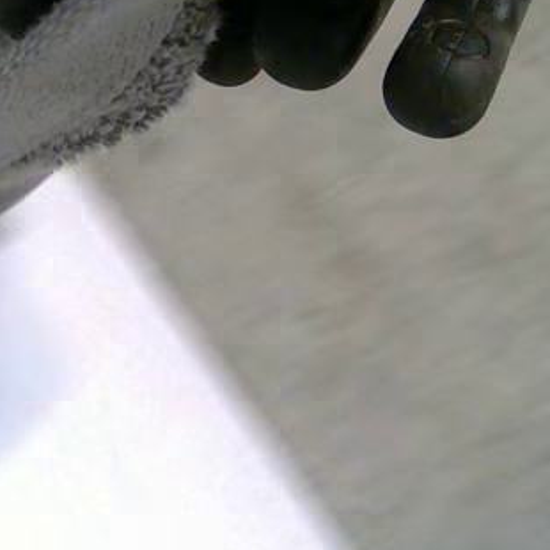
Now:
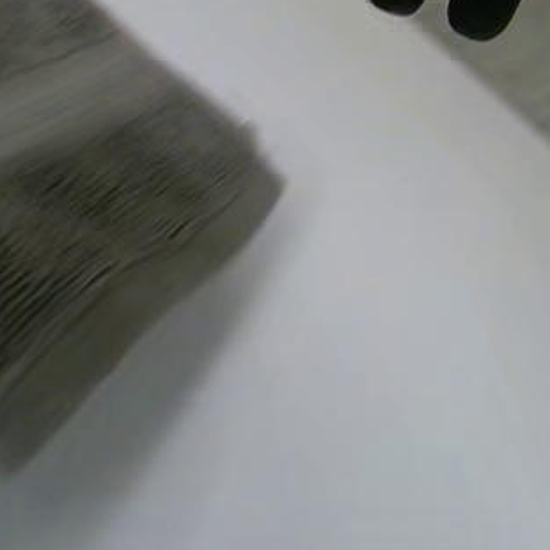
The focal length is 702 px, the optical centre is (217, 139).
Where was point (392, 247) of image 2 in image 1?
out of view
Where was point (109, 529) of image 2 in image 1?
out of view
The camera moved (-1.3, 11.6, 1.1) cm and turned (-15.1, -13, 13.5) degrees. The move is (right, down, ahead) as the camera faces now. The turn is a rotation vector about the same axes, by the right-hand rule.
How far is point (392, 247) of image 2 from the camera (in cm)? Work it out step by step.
In image 1: out of view, so can't triangulate
Estimated depth ≈ 34.4 cm
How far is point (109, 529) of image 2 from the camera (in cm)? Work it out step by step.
In image 1: out of view, so can't triangulate
Estimated depth ≈ 18.1 cm
